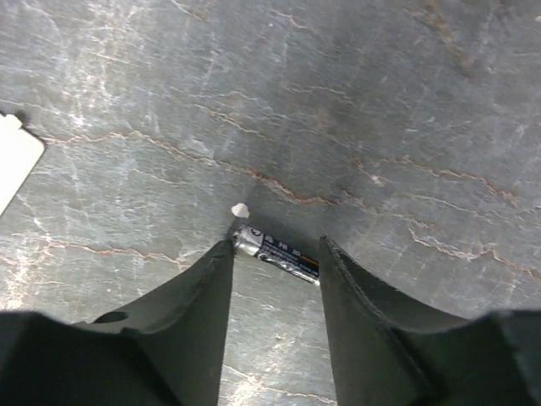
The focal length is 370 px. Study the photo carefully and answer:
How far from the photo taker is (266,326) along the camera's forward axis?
0.17m

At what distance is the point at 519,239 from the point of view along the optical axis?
15.9 cm

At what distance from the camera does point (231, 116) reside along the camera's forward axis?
0.428ft

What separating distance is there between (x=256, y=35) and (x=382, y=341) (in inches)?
4.02

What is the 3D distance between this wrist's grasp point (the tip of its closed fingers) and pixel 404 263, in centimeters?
6.0

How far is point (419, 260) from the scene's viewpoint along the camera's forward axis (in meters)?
0.16

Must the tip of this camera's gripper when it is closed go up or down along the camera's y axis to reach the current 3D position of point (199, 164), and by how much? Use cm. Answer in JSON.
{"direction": "up", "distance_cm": 3.2}

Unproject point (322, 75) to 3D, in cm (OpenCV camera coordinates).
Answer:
(1.8, -4.4, 12.6)

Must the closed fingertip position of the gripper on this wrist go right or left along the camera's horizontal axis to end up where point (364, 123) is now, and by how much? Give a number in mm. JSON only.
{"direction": "right", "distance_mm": 33}

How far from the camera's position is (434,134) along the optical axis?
13.6 cm

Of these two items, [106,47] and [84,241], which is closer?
[106,47]

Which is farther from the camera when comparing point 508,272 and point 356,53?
point 508,272

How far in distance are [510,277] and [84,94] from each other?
19.5 cm

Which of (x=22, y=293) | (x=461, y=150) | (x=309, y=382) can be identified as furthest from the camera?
(x=309, y=382)

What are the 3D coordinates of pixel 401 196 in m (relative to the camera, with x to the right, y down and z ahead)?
(0.053, -0.003, 0.147)

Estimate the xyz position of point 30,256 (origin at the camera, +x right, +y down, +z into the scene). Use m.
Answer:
(-0.099, 0.022, 0.152)

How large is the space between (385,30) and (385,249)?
3.42 inches

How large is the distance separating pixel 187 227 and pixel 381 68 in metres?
0.10

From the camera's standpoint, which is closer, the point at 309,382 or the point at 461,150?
the point at 461,150

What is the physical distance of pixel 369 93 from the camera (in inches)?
5.07

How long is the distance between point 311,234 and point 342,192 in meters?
0.02

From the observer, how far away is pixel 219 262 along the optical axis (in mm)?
113

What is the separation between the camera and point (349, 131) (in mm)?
135

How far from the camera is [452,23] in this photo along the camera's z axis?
0.12m

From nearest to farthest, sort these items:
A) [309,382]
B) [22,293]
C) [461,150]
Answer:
[461,150]
[22,293]
[309,382]

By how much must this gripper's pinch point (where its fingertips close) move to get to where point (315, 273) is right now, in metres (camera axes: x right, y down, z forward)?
(0.018, 0.013, 0.009)
